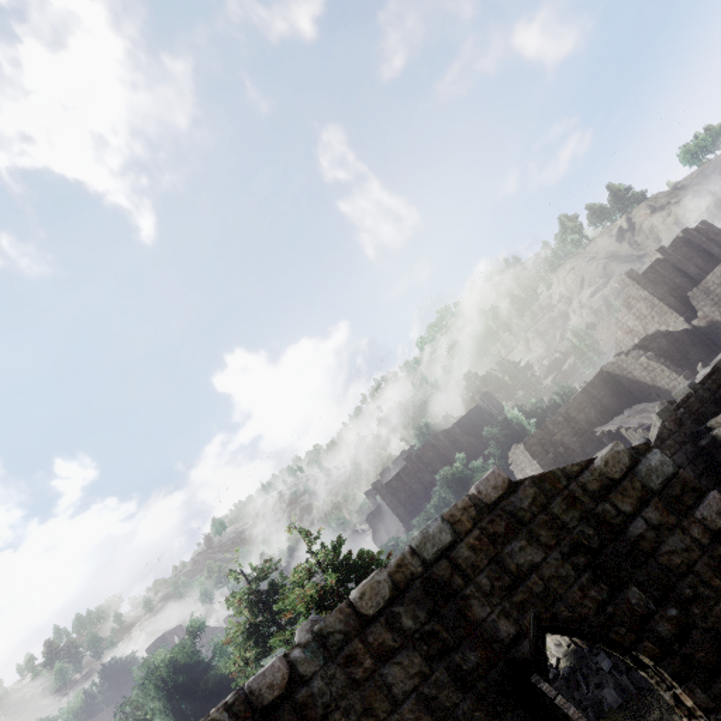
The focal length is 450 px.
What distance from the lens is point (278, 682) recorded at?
20.5 feet

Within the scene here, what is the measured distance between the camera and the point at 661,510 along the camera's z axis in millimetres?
6948

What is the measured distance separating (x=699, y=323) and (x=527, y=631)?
137 ft

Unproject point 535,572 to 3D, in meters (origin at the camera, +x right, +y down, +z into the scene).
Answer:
(2.59, 3.09, 6.68)

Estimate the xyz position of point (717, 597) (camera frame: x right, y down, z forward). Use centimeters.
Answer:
(510, 337, 643)

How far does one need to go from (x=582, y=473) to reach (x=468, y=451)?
166 feet

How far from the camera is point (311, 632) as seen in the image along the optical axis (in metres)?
6.52

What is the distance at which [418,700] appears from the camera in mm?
6131

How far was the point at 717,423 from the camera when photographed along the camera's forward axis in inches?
506

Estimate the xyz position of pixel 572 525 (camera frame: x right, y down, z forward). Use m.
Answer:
(3.26, 2.52, 6.92)

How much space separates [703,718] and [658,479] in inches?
119

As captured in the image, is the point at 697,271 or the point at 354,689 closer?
the point at 354,689

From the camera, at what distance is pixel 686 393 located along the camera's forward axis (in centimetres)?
1436

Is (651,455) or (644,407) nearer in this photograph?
(651,455)

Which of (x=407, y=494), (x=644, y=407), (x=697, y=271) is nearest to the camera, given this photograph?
(x=644, y=407)

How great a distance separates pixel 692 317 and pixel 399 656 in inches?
1717

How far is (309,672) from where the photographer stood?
633cm

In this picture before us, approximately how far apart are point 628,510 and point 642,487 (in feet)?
1.49

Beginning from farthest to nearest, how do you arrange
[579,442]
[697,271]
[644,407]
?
[697,271]
[579,442]
[644,407]

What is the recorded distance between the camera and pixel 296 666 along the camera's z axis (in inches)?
250

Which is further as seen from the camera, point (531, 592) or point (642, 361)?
point (642, 361)

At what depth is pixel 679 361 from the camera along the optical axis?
36957mm

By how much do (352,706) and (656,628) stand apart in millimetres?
4297
